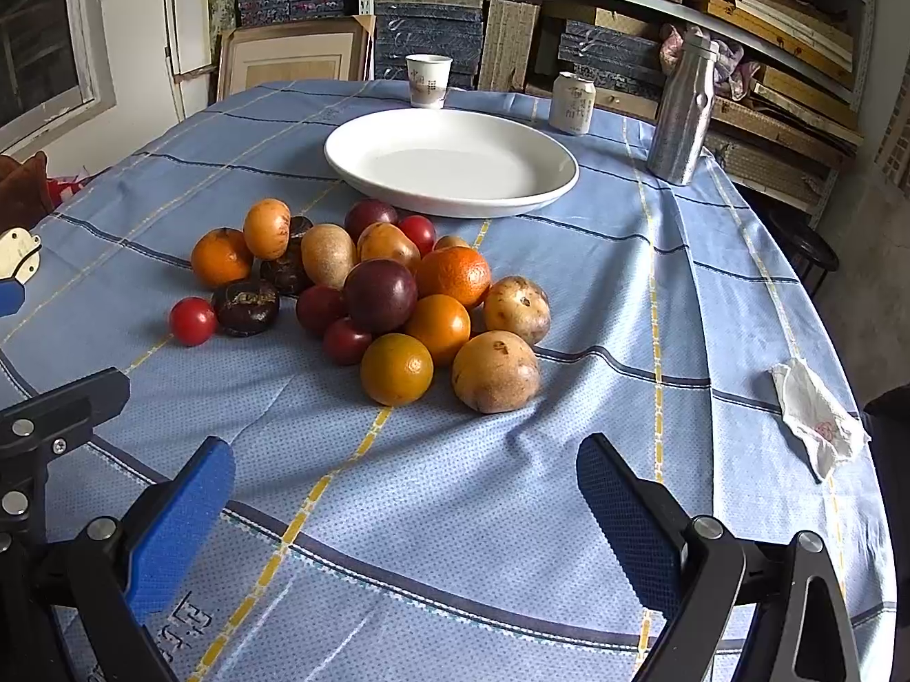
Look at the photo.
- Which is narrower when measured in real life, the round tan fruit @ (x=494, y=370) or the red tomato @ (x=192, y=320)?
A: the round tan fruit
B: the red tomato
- B: the red tomato
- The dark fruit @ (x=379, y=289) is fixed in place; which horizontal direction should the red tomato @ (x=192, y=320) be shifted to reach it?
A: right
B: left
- A: right
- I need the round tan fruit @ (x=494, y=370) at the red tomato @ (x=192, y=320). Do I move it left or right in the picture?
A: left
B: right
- A: left
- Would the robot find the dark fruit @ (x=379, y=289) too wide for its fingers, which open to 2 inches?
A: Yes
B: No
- B: No
